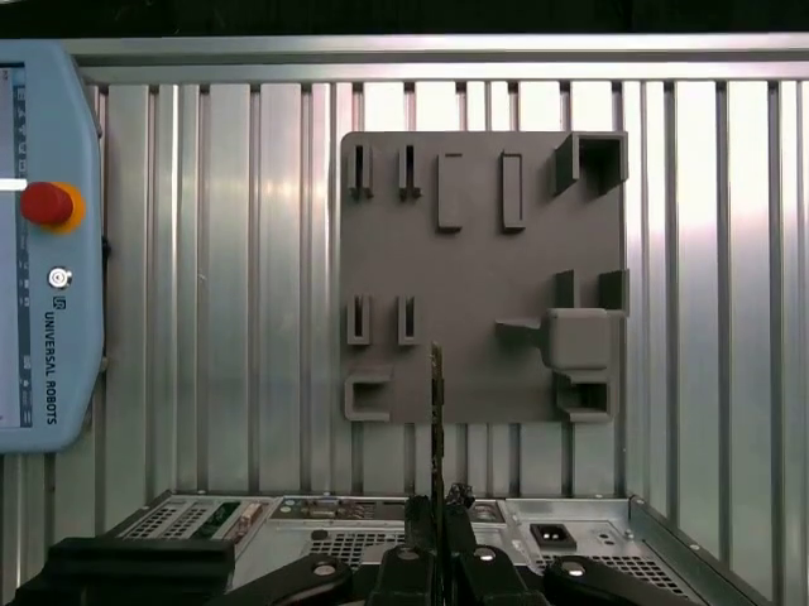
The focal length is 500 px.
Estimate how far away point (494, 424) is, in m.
0.377
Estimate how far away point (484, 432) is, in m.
0.377
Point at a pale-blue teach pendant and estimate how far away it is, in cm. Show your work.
Pixel: (44, 253)
Endpoints: (51, 42), (51, 451)
Span in the image = 451 - 42 = 409 px
True span ≈ 29.0 cm
Distance = focal length × true span / span in the image = 500 × 29.0 / 409 = 35.5 cm
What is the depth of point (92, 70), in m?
0.382
